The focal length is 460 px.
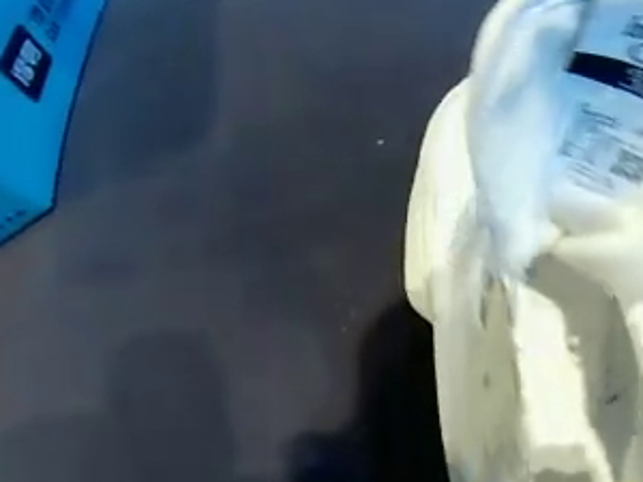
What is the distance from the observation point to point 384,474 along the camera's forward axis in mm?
188

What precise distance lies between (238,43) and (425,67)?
143mm

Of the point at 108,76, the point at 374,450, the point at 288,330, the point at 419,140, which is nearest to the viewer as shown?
the point at 374,450

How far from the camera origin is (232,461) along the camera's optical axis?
0.682 feet

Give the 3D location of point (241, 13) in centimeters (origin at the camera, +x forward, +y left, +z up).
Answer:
(33.7, 7.5, 18.7)

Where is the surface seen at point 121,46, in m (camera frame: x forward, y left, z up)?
(0.368, 0.195, 0.187)

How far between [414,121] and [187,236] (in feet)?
0.481

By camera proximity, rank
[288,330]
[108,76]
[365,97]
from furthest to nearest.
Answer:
[108,76]
[365,97]
[288,330]

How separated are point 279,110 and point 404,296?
14.6 centimetres

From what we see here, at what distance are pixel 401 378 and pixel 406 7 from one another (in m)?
0.256

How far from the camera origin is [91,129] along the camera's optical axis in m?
0.331

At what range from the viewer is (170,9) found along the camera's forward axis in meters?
0.370

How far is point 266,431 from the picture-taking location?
20.9cm

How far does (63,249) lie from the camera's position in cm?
29.2

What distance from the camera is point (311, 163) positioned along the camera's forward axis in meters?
0.259

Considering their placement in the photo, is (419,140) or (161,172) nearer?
(419,140)

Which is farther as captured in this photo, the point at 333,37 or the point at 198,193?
the point at 333,37

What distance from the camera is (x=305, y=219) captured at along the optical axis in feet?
0.808

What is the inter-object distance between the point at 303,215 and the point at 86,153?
201 millimetres

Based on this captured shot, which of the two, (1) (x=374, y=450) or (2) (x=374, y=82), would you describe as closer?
(1) (x=374, y=450)

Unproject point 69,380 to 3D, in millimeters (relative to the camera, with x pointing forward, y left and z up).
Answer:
(252, 168, -77)

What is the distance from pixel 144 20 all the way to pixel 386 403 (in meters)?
0.398

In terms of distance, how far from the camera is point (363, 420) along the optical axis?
0.200 metres
